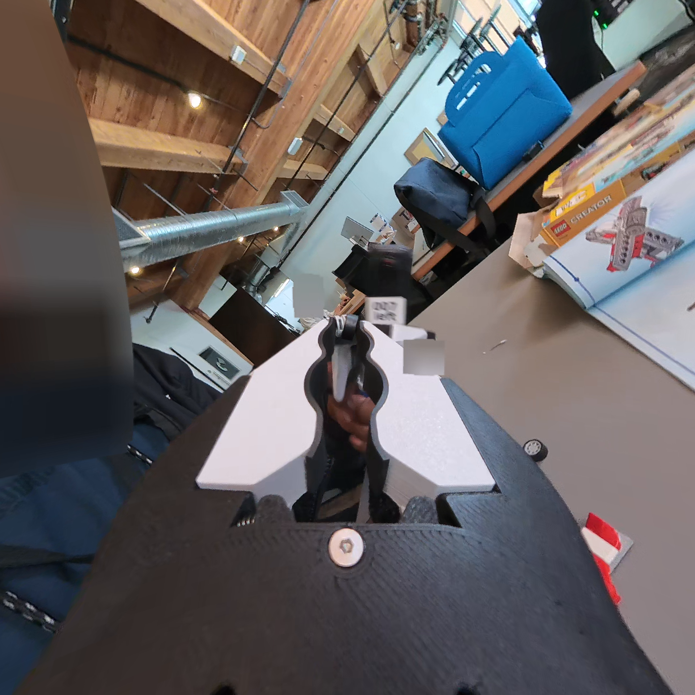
**How far away does the spot at (x=662, y=514) sit from the point where this was shot? Reply in plain English.**
The distance between the lens and the spot at (x=662, y=514) is 138 mm.

**what depth is the spot at (x=367, y=302) at
Reply in plain English.**
The depth at the spot at (x=367, y=302) is 307 mm.

**I'd like the distance from the camera to the spot at (x=682, y=321). Reply in plain English.**
Along the camera's viewing axis, the spot at (x=682, y=321) is 192 mm out.

**How much farther off is the spot at (x=358, y=1) than the spot at (x=241, y=562)? Reply in plain English.**
Subtracting the depth of the spot at (x=241, y=562) from that of the spot at (x=358, y=1) gives 3400 mm.

**Which one is more in the foreground, the spot at (x=216, y=95) or the spot at (x=148, y=112)? Reply in plain English.**
Of the spot at (x=216, y=95) and the spot at (x=148, y=112), the lower depth value goes to the spot at (x=148, y=112).

